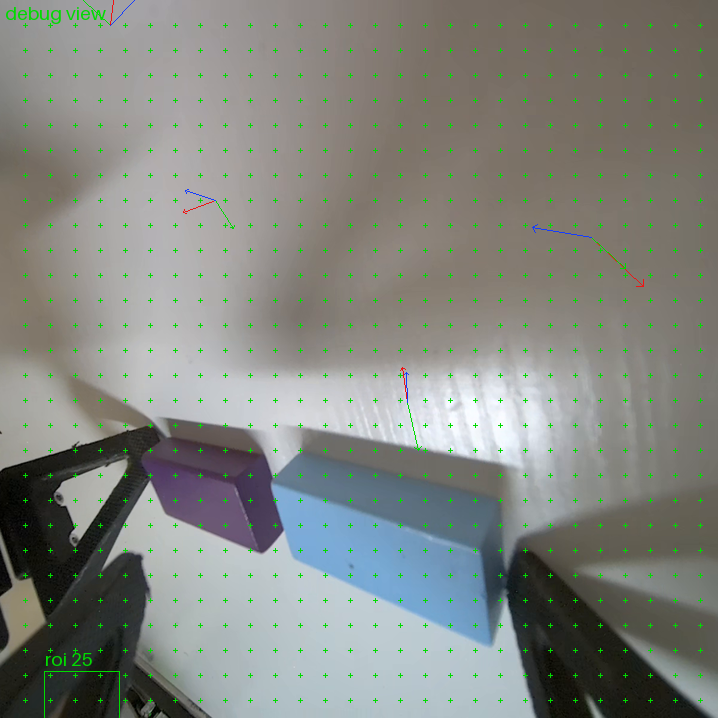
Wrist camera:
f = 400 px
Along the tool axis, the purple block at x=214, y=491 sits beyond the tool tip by 4 centimetres.
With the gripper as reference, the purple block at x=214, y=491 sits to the left.
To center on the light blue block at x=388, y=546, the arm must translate right.
